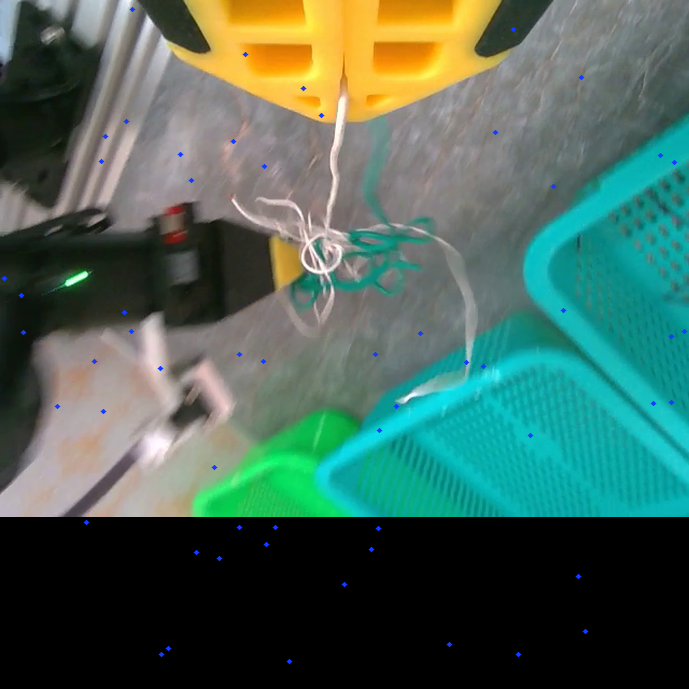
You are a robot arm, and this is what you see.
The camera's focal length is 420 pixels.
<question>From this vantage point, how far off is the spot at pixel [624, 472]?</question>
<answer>417 mm</answer>
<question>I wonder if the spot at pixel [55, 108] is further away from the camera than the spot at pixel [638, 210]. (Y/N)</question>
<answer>Y</answer>
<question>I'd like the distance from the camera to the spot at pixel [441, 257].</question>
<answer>360 mm</answer>
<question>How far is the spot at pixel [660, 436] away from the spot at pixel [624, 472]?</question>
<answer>202 mm</answer>
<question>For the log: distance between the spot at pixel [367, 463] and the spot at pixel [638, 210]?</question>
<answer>322 mm</answer>
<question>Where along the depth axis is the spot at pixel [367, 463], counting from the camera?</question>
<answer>412 mm</answer>
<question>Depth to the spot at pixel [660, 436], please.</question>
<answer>262 mm</answer>
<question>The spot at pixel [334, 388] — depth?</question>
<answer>477 mm</answer>
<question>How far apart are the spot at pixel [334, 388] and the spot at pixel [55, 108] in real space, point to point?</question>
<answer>387 mm</answer>
